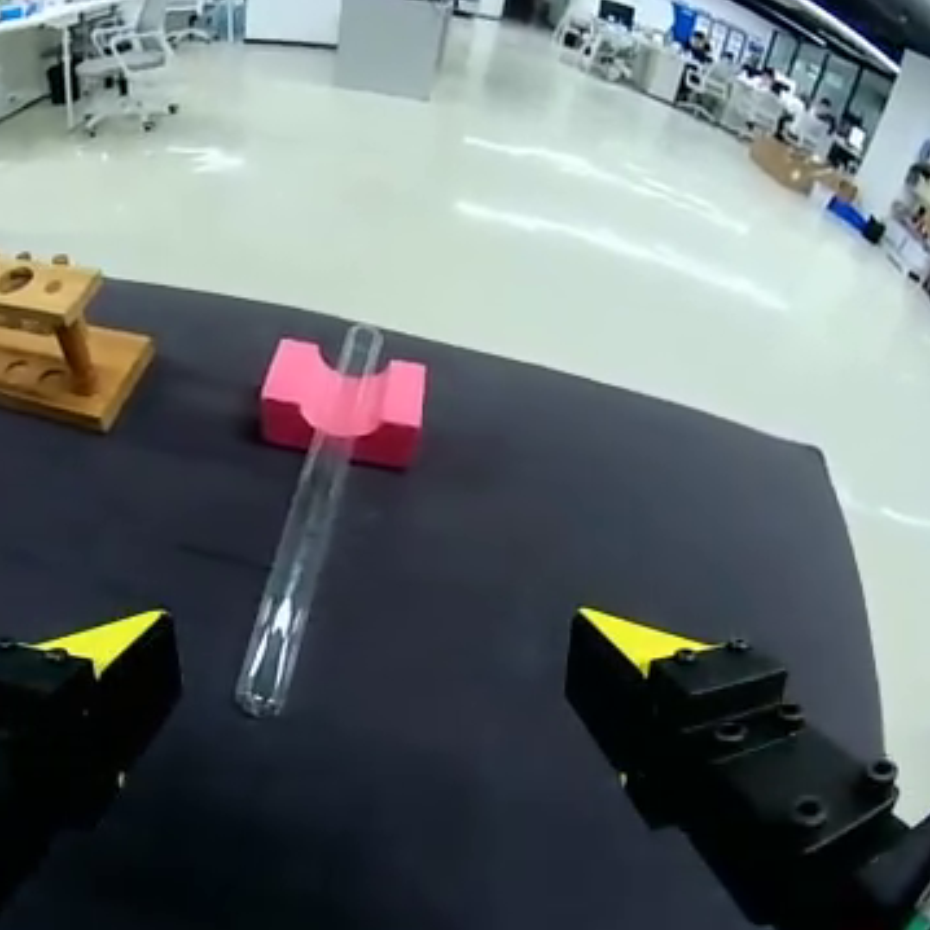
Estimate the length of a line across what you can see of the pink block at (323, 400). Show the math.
Actual span ~ 7.8 cm
Edge pixels: (262, 388), (420, 419)
Span in the image = sqrt((420 - 262)**2 + (419 - 388)**2) = 161 px
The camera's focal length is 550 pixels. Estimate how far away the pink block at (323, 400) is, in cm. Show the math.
Depth = focal length * actual span / span in the image = 550 * 7.8 / 161 = 26.6 cm
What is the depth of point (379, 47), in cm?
293.5
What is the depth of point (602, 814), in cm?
18.1
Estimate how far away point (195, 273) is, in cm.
166.0
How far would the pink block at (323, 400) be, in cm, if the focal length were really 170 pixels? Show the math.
Depth = focal length * actual span / span in the image = 170 * 7.8 / 161 = 8.2 cm
